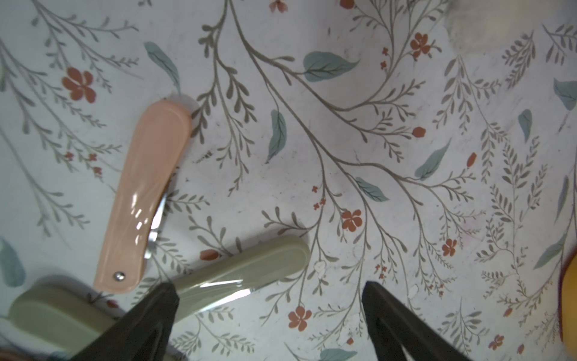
Judging by eye, the pink knife located at column 147, row 194 is 10.2 cm from the camera.
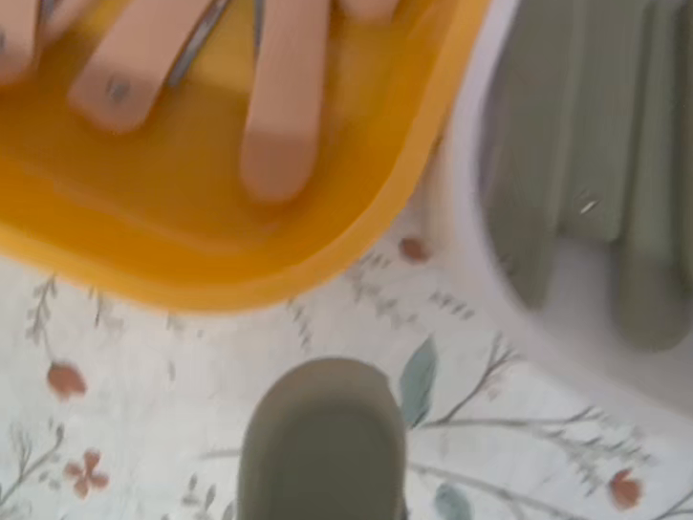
Judging by eye, the surface at column 184, row 97 is 19.2 cm from the camera.
